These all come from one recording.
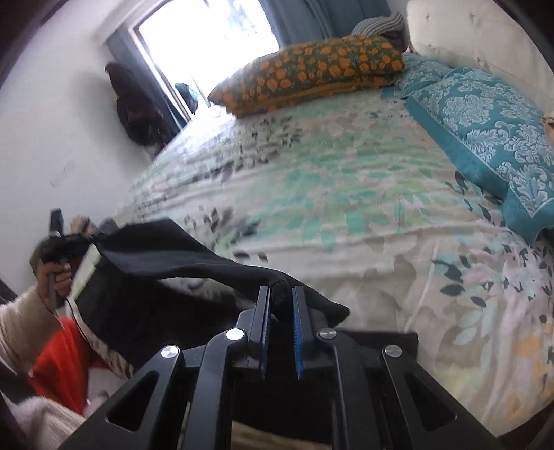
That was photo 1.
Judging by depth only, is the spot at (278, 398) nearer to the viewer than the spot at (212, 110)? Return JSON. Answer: {"value": true}
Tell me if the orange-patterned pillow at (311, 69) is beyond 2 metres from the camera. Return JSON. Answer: {"value": false}
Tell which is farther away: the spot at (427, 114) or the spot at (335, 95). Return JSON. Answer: {"value": "spot at (335, 95)"}
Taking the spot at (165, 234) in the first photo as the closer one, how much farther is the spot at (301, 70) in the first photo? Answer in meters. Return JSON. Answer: {"value_m": 0.498}
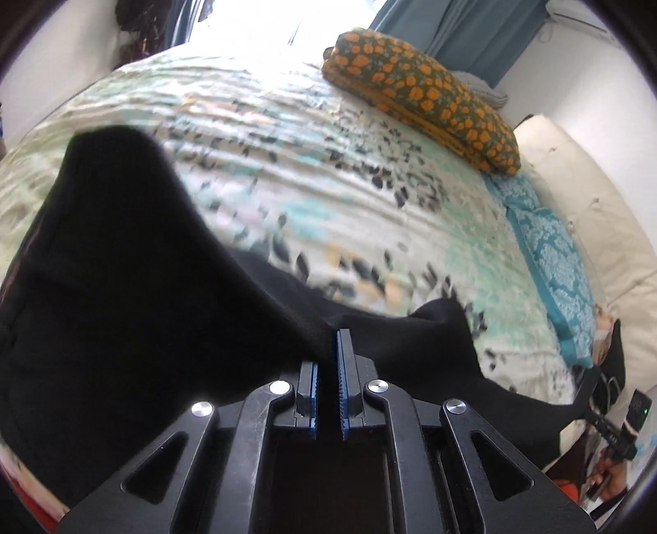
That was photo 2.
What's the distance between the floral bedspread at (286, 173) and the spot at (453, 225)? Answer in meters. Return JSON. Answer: {"value_m": 0.378}
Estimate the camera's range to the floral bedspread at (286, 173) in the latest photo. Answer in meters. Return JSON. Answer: {"value_m": 0.344}
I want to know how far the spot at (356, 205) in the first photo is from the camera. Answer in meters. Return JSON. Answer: {"value_m": 0.350}
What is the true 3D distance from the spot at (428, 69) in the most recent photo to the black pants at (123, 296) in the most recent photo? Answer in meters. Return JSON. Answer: {"value_m": 0.976}
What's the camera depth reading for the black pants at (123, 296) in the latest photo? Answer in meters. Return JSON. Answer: {"value_m": 0.097}
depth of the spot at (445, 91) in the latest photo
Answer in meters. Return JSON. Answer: {"value_m": 0.648}
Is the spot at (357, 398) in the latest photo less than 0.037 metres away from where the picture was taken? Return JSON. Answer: {"value": false}
